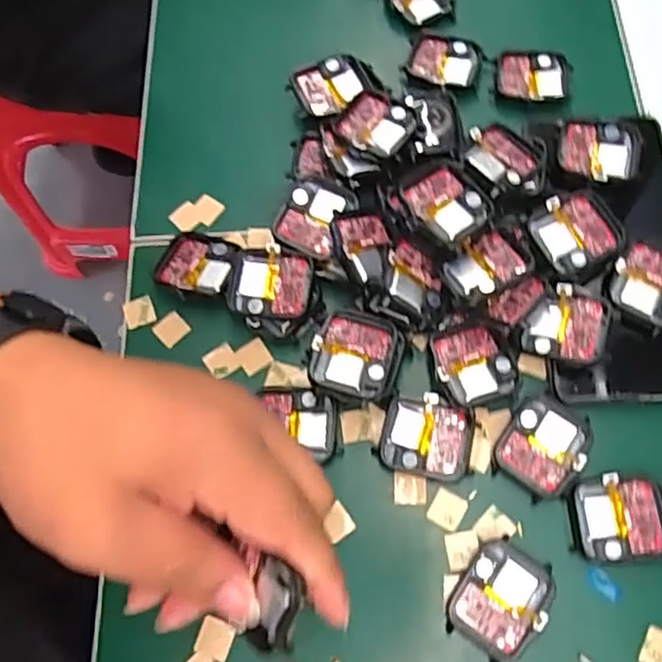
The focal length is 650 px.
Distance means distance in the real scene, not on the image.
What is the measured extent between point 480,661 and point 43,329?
0.752 ft

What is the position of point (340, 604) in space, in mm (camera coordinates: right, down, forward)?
(4, 98, 239)

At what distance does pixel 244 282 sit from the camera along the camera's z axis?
13.38 inches

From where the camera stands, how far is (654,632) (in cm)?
28.7

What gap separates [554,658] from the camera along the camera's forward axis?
287 millimetres

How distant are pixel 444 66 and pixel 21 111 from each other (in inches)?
23.95

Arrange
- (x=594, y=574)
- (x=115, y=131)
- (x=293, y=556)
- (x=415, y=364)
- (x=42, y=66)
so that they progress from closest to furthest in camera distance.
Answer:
(x=293, y=556) → (x=594, y=574) → (x=415, y=364) → (x=42, y=66) → (x=115, y=131)

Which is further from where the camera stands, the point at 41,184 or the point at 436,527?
the point at 41,184

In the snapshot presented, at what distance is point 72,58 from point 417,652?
60.9 cm

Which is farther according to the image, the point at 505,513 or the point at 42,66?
the point at 42,66

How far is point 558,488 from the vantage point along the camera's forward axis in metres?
0.304

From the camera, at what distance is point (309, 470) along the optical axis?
0.822ft

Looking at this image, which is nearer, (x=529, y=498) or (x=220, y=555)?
(x=220, y=555)

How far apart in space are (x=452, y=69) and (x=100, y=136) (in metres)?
0.590

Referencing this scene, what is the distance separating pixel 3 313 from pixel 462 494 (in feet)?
0.699

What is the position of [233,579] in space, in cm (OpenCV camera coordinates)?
(-3.4, 8.8, 24.0)

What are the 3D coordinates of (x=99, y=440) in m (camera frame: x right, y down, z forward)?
(-0.074, 0.035, 0.218)

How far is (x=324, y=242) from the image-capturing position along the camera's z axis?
13.57 inches

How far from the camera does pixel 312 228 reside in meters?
0.346

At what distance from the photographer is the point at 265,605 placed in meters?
0.244

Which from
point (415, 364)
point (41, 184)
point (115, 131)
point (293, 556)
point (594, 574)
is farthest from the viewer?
point (41, 184)

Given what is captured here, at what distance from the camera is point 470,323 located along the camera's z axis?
12.66 inches

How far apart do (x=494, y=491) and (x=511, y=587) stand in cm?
4.3
